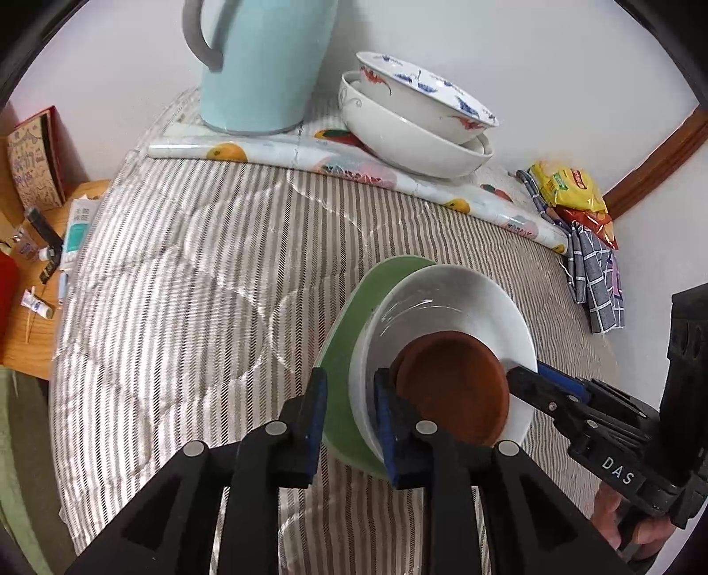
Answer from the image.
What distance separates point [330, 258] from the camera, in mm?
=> 209
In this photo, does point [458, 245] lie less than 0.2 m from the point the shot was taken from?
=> nope
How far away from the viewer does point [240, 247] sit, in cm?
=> 18.7
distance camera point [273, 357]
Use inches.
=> 6.6
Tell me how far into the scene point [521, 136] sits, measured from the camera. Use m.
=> 0.355
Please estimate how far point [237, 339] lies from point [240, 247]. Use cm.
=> 7.0
